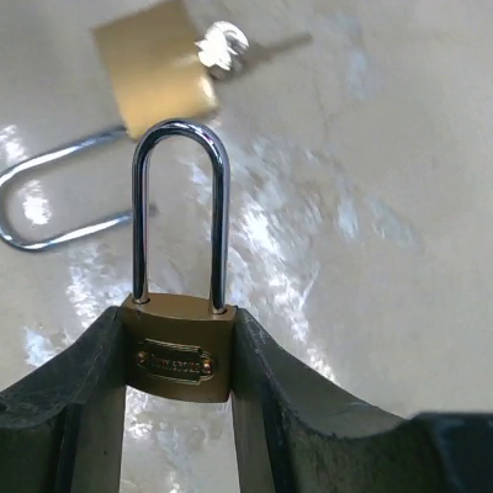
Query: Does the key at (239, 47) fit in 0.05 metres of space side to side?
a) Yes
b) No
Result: a
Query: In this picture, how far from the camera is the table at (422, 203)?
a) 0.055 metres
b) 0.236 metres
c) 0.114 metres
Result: b
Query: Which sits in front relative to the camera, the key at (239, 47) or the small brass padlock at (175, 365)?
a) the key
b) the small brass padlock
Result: b
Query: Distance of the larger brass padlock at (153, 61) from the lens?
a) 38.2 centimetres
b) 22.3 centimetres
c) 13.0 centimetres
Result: b
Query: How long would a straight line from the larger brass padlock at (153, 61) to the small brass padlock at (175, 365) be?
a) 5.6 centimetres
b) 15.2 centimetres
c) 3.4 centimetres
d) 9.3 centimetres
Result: b
